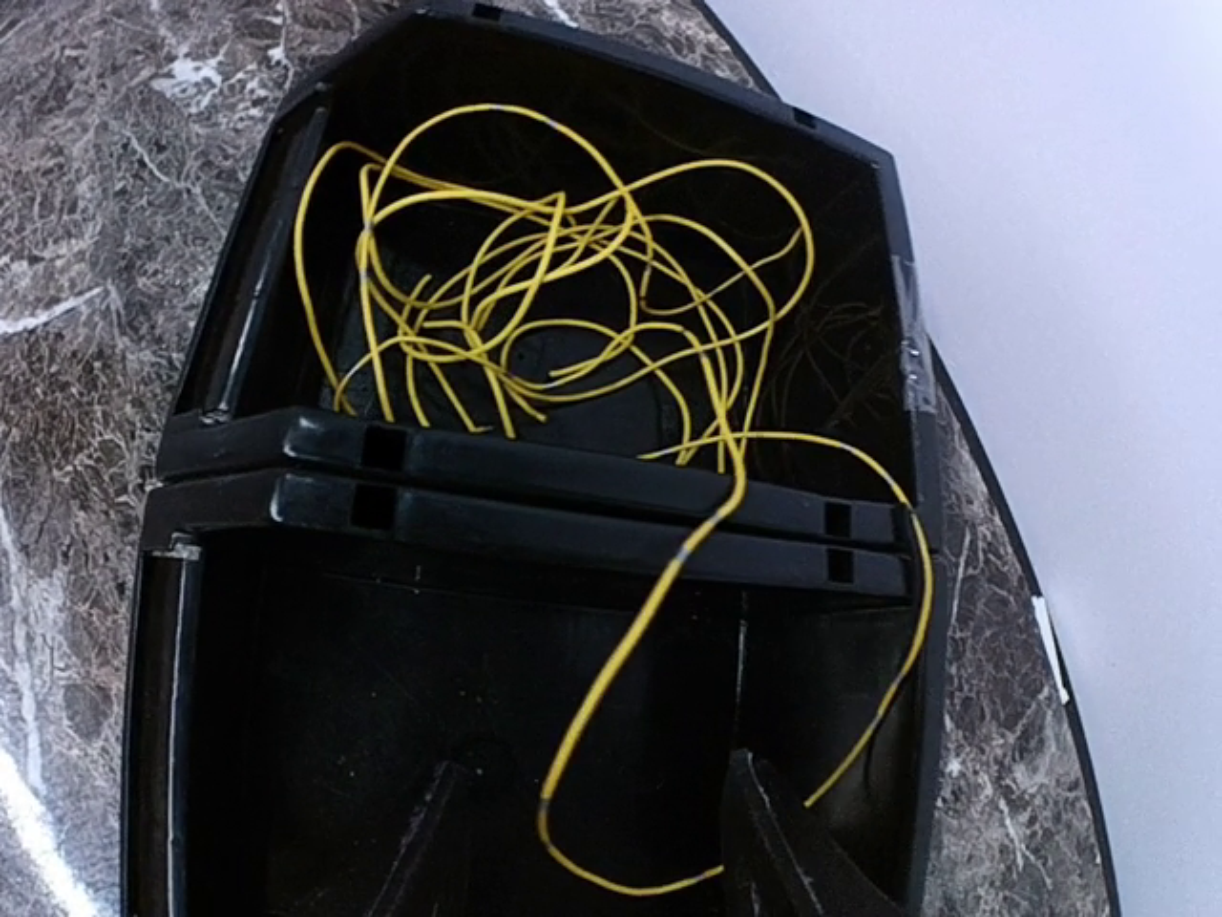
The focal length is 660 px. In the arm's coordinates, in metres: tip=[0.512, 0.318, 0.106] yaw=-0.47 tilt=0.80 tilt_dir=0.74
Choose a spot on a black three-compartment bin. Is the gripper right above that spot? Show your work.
Black three-compartment bin: pixel (384, 610)
Where the gripper would land: (494, 731)
Gap right in the picture: about -0.031 m
Gap up in the picture: about 0.032 m
Picture right, in the arm's axes = (cos(yaw), sin(yaw)) = (cos(-0.47), sin(-0.47)) = (0.892, -0.453)
Picture up, in the arm's axes = (-sin(yaw), cos(yaw)) = (0.453, 0.892)
Move = gap right * picture right + gap up * picture up = -0.031 * (0.892, -0.453) + 0.032 * (0.453, 0.892) = (-0.013, 0.043) m
Goal = tip + move = (0.512, 0.318) + (-0.013, 0.043) = (0.499, 0.361) m
Distance to move = sqrt((-0.013)^2 + 0.043^2) = 0.045 m
Lined up (within 0.02 m)? 0.045 >= 0.02, so no
